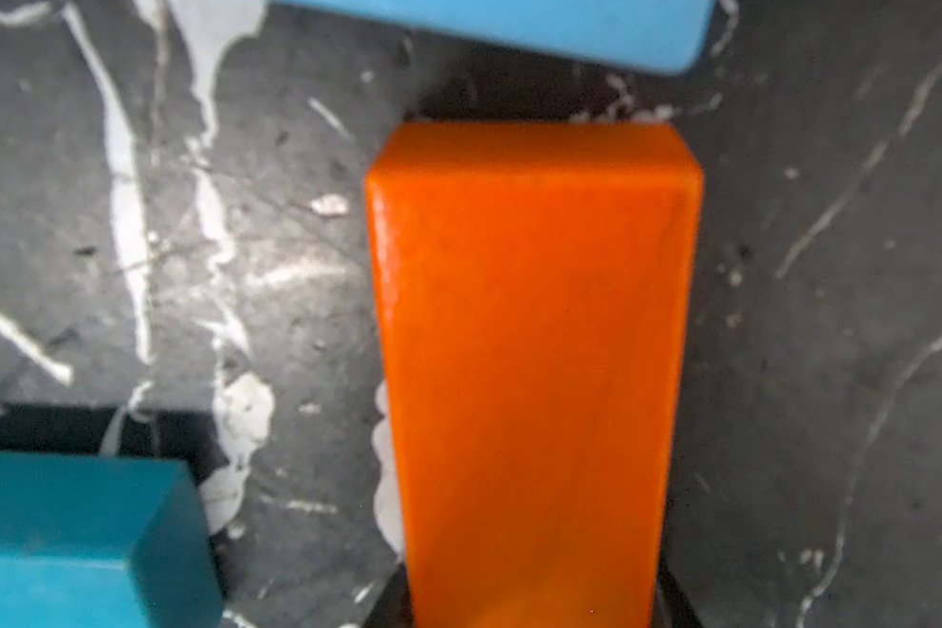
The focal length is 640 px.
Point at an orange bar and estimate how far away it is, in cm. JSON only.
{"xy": [508, 449], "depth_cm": 6.6}
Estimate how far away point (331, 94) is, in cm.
6.4
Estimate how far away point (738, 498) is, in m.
0.086
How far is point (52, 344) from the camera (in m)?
0.077
